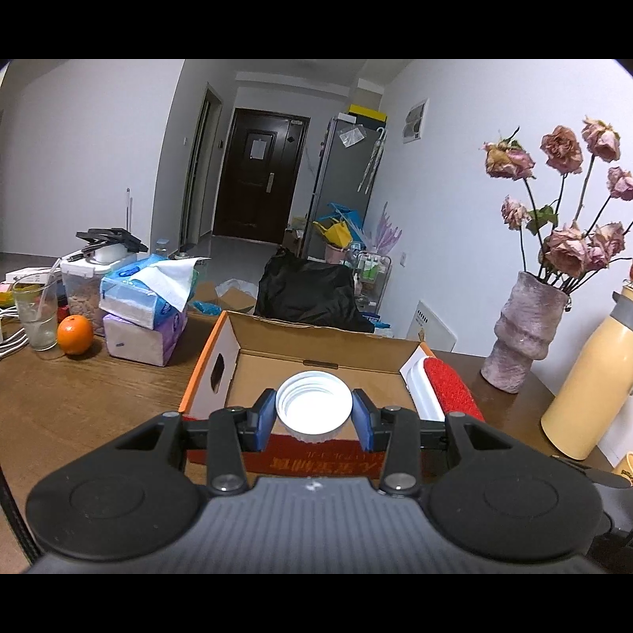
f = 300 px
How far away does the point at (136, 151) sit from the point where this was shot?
around 188 cm

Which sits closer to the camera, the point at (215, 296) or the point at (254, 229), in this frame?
the point at (215, 296)

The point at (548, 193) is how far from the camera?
around 66 cm

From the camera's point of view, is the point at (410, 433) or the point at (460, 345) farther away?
the point at (460, 345)

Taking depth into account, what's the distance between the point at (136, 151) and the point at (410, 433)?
around 282 cm

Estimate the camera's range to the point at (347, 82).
around 310 cm

